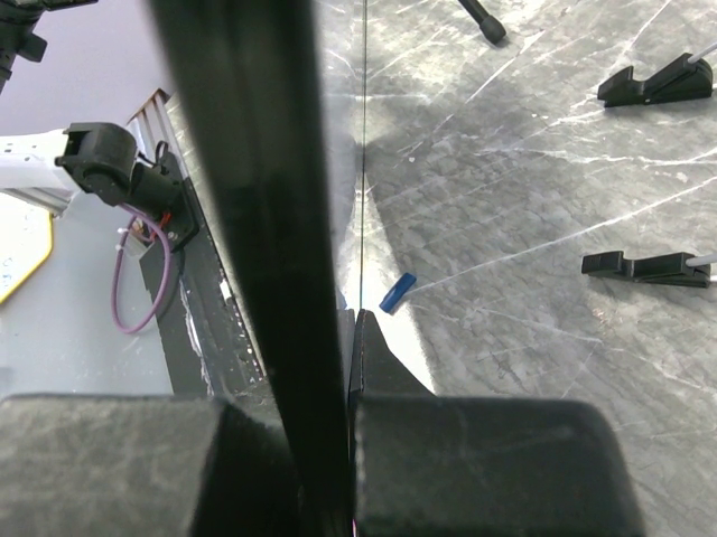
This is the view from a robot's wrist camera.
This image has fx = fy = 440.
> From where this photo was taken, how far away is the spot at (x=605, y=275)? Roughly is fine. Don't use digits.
thirty centimetres
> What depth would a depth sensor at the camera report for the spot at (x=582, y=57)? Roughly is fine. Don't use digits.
thirty-nine centimetres
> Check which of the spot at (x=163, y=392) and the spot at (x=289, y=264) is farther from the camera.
the spot at (x=163, y=392)
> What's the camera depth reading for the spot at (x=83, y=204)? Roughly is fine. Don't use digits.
eighty-one centimetres
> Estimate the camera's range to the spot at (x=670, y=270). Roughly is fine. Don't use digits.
twenty-seven centimetres
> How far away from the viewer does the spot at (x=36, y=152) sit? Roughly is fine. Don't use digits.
fifty-two centimetres
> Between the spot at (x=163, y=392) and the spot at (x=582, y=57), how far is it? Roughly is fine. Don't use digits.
fifty-six centimetres
